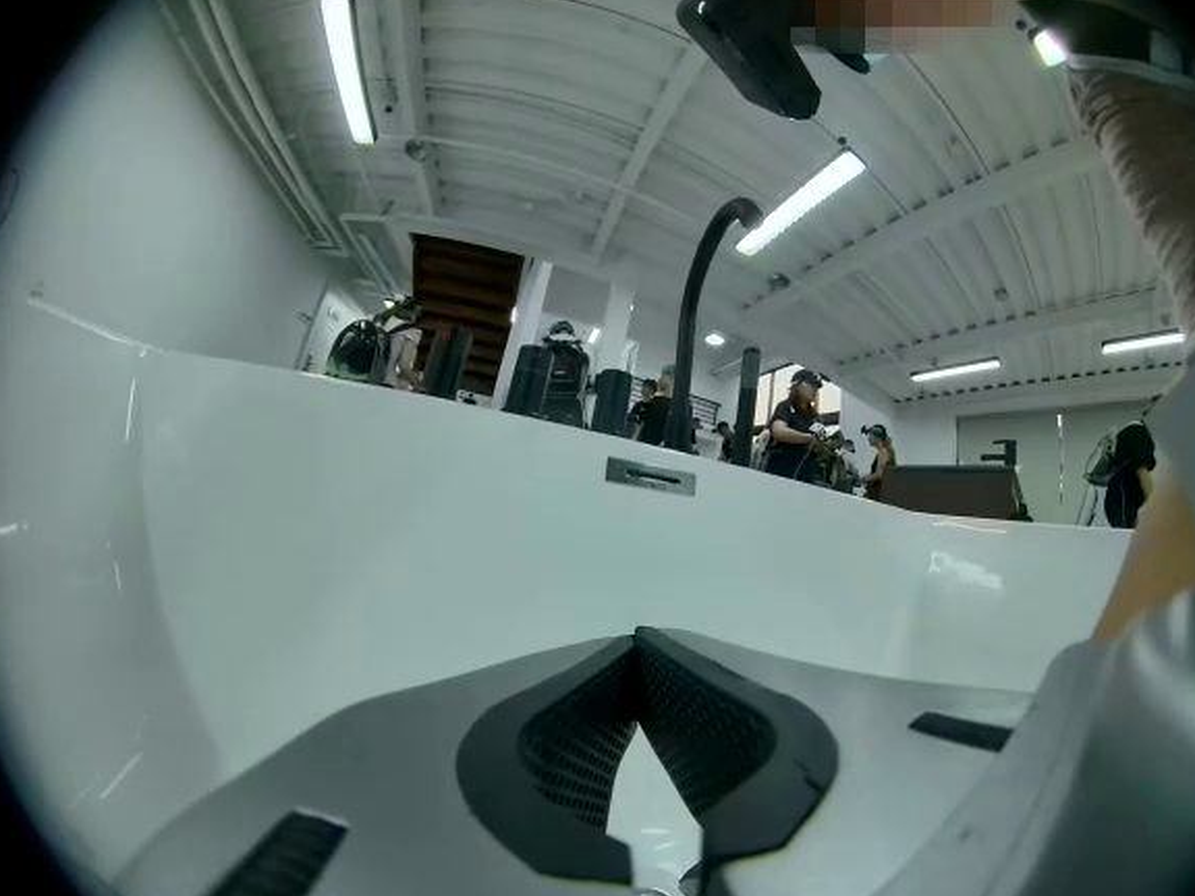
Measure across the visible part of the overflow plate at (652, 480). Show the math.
Real size ~ 10.9 cm
Opposite edges: (607, 468), (697, 486)
Size in pixels = sqrt((697 - 607)**2 + (486 - 468)**2) = 92 px
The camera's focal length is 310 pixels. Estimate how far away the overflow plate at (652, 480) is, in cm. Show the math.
Distance from the camera = focal length * real size / size in pixels = 310 * 10.9 / 92 = 36.7 cm
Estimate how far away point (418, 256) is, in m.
2.597
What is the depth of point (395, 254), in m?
2.689
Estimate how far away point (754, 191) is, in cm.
186.0
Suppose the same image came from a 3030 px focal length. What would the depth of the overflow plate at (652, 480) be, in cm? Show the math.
Distance from the camera = focal length * real size / size in pixels = 3030 * 10.9 / 92 = 359.0 cm
